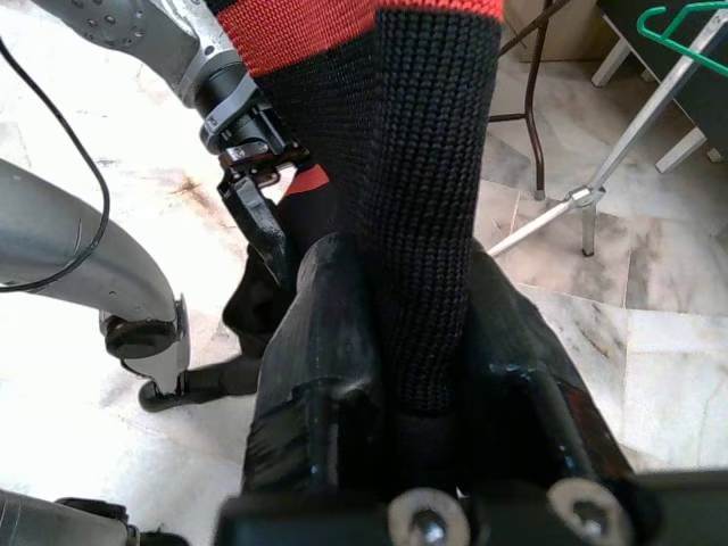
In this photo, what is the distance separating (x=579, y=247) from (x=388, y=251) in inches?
49.66

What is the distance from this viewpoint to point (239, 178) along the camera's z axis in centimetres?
27.6

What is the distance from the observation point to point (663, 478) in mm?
61

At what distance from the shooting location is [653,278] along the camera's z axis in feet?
3.896

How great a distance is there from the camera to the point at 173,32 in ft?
0.939

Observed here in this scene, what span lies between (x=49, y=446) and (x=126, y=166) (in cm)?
62.4

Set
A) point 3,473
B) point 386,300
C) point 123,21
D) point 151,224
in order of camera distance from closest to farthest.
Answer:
point 386,300
point 123,21
point 3,473
point 151,224

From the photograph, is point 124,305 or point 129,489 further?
point 129,489

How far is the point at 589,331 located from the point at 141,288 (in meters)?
0.978

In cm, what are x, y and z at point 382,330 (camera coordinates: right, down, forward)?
(0.3, 0.9, 6.4)

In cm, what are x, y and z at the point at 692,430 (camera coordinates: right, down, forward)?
(72.4, 35.9, 100.7)

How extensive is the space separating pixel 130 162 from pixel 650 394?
4.344ft

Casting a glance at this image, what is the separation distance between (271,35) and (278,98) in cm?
1.3

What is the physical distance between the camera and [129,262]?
0.461 metres

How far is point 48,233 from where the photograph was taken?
0.368 m

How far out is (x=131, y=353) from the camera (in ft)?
1.818

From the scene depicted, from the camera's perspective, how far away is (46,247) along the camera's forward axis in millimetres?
370

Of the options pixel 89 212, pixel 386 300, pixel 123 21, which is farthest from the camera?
pixel 89 212

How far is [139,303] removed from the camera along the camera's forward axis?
0.498m

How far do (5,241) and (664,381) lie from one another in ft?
4.028

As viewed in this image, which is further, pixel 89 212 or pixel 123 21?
pixel 89 212

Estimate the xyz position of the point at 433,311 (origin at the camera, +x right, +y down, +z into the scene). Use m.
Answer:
(0.009, 0.006, 0.061)
